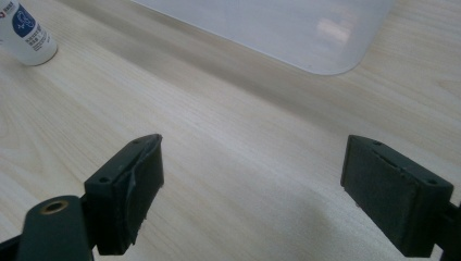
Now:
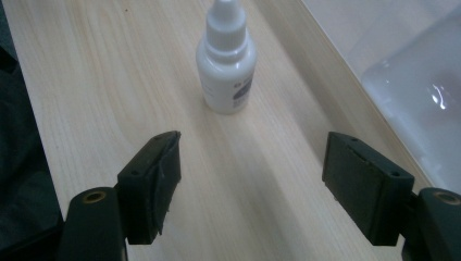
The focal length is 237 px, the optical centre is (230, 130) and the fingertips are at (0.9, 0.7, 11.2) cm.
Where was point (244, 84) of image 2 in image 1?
[11, 10]
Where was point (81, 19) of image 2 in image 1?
out of view
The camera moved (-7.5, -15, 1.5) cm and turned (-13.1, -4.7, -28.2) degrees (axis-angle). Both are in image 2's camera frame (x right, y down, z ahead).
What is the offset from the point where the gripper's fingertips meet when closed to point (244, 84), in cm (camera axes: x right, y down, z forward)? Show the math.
In image 1: (11, 10)
Lens distortion: small
Without the rotation = (11, 10) rotated by (13.1, 4.7, 28.2) degrees = (109, -161)
Disparity in y = -161 − 84 = -245 px
Pixels from centre = -161 − 130 = -291 px
Depth = (focal length × move down − pixels from centre × move ahead) / disparity = (237 × (-15) − (-291) × 1.5) / (-245) = (-3555 − (-436.5)) / (-245) = -3118.5 / (-245) = 12.7 cm
Right of the camera = (x − centre x) × depth / focal length = (244 − 230) × 12.7 / 237 = 0.8 cm
Down from the camera = (y − centre y) × depth / focal length = (84 − 130) × 12.7 / 237 = -2.5 cm
From the fingertips = (right, down, depth) − fingertips = (0.8, -2.5, 12.7) − (0.9, 0.7, 11.2) = (-0.1, -3.2, 1.5) cm
Between the fingers? no
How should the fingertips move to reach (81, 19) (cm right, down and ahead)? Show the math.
In image 1: out of view, so can't triangulate
Depth ≈ 17.9 cm
Right of the camera ≈ -11.4 cm
Down from the camera ≈ -8.5 cm
From the fingertips = (right, down, depth) − fingertips = (-11.4, -8.5, 17.9) − (0.9, 0.7, 11.2) = (-12.3, -9.2, 6.7) cm
Between the fingers? no
